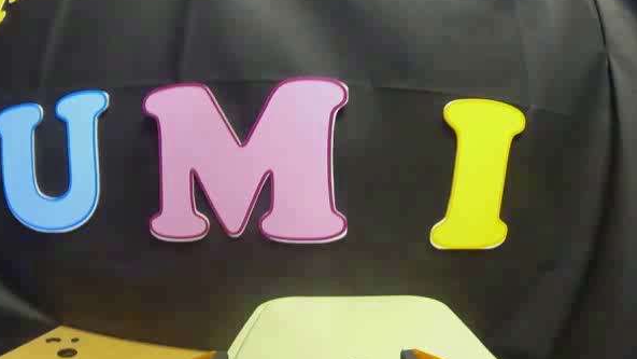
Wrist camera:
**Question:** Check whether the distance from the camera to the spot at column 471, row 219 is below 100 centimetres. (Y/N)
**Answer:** Y

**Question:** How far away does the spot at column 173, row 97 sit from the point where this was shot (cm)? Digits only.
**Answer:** 54.5

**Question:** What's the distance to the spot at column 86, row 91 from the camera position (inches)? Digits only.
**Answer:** 20.6

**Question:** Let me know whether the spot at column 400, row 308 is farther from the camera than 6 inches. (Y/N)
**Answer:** Y

